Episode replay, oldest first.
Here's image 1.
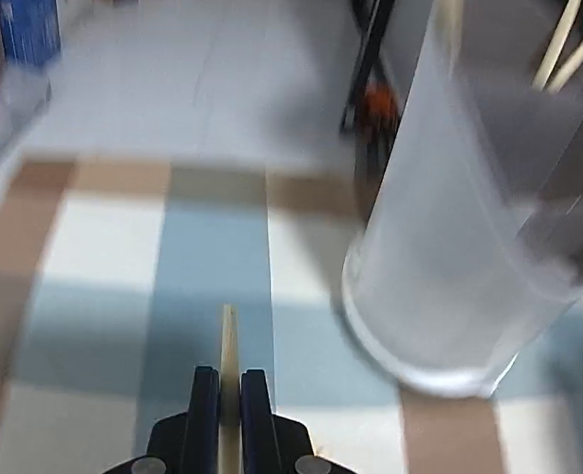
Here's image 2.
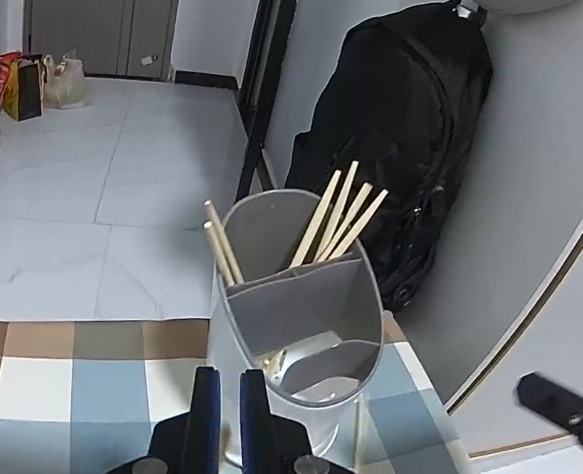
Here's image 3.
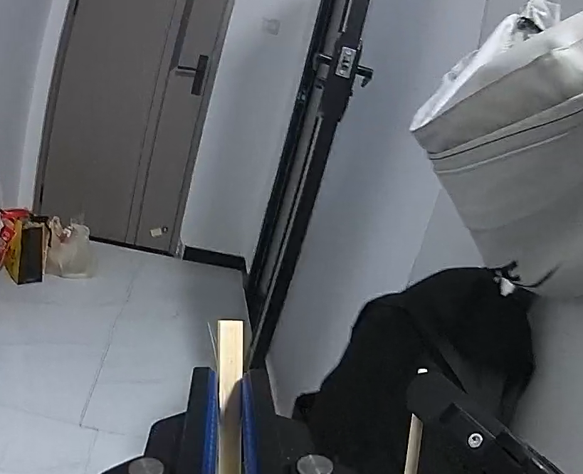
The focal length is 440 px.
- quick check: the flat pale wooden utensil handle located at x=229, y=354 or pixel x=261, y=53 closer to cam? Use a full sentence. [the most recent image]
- Measured from the camera, the closer of the flat pale wooden utensil handle located at x=229, y=354 and pixel x=261, y=53 is the flat pale wooden utensil handle located at x=229, y=354.
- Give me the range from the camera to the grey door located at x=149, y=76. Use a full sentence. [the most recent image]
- The distance between the camera and the grey door located at x=149, y=76 comes out to 84.0 inches.
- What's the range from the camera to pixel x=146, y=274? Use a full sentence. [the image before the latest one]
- Relative to the camera, pixel x=146, y=274 sits at a depth of 41.5 inches.
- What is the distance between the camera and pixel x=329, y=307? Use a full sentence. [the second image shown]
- The scene depth at pixel x=329, y=307 is 12.3 inches.
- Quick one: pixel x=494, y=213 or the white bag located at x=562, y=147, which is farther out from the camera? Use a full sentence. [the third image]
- Looking at the white bag located at x=562, y=147 and pixel x=494, y=213, the one further back is pixel x=494, y=213.
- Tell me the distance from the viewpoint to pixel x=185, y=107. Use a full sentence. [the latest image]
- Pixel x=185, y=107 sits 87.1 inches from the camera.
